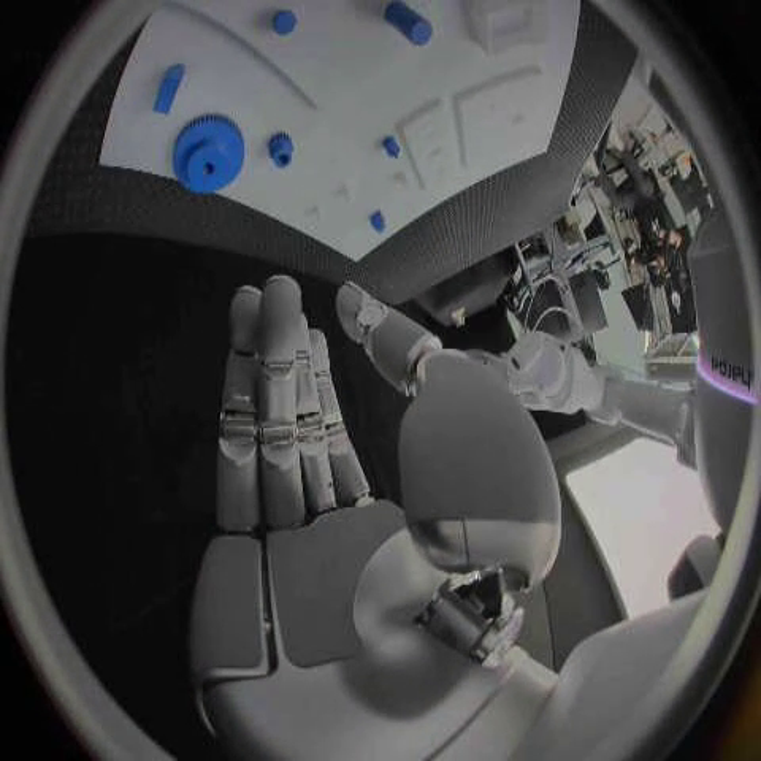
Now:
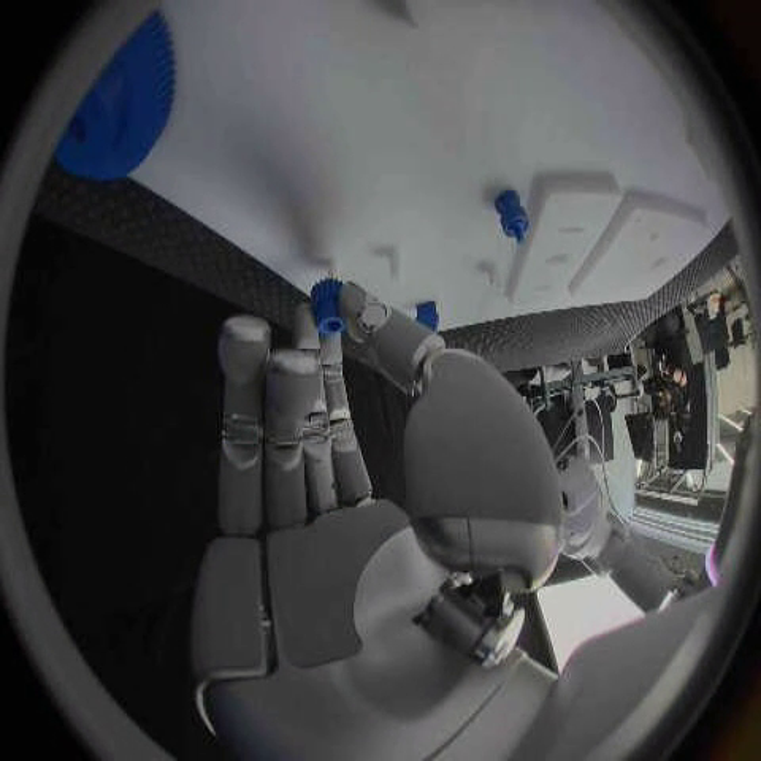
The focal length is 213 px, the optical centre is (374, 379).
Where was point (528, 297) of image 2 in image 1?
[436, 182]
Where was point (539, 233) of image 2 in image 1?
[412, 146]
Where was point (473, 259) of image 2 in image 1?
[387, 175]
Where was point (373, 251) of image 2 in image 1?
[333, 193]
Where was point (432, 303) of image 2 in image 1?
[379, 212]
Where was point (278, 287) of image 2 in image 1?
[286, 234]
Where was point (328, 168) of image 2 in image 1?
[305, 164]
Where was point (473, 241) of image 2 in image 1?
[382, 166]
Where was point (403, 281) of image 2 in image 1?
[355, 204]
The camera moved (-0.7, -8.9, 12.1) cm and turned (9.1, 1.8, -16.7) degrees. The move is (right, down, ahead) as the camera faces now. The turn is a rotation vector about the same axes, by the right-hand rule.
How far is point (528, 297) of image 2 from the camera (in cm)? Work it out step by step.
In image 1: (436, 182)
Lens distortion: too large to triangulate
Depth ~ 17.0 cm
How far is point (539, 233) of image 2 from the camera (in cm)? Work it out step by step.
In image 1: (412, 146)
Lens distortion: too large to triangulate
Depth ~ 9.2 cm
